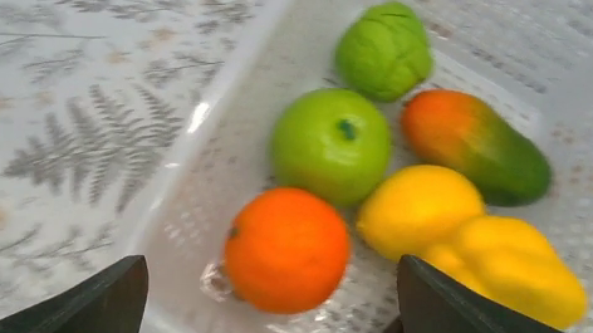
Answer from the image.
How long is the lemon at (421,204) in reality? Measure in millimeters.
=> 74 mm
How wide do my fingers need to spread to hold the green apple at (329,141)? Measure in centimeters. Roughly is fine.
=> 7 cm
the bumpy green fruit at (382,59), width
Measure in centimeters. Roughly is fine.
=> 7 cm
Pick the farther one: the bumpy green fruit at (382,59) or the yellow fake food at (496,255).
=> the bumpy green fruit
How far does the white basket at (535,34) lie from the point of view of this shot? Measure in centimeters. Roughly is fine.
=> 37 cm
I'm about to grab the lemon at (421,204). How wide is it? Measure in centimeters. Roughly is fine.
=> 5 cm
